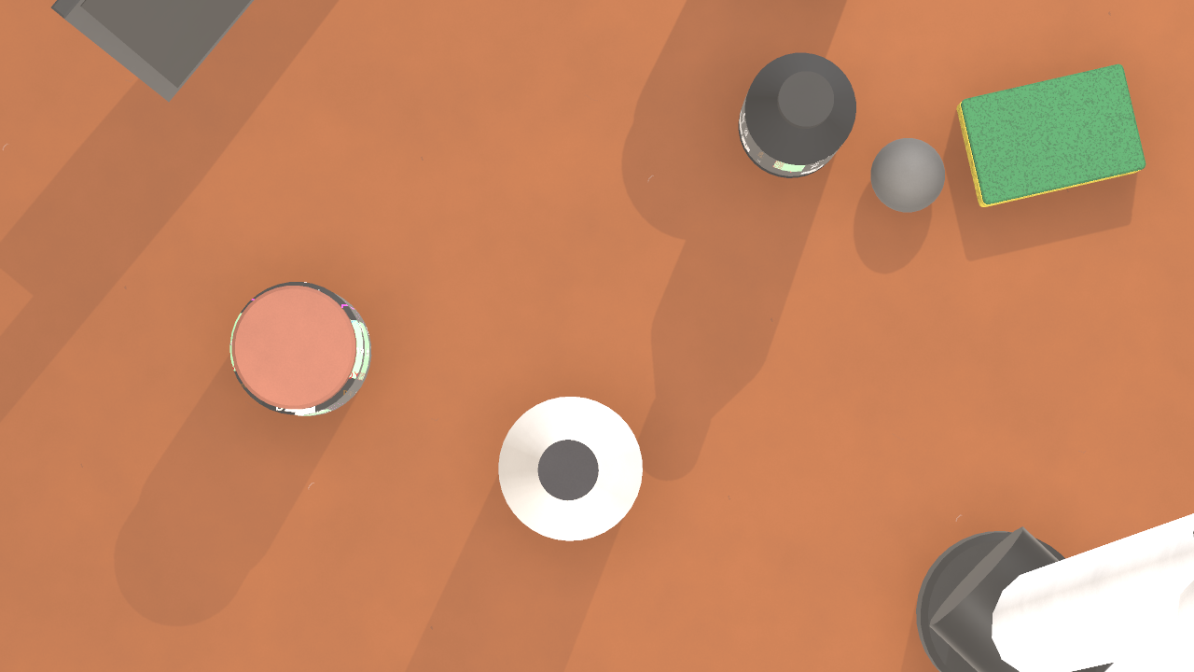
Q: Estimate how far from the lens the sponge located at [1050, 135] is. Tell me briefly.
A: Roughly 194 centimeters from the viewpoint.
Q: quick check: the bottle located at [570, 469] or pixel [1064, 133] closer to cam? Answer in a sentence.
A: It's the bottle located at [570, 469].
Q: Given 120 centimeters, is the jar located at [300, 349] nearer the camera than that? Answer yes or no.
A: No.
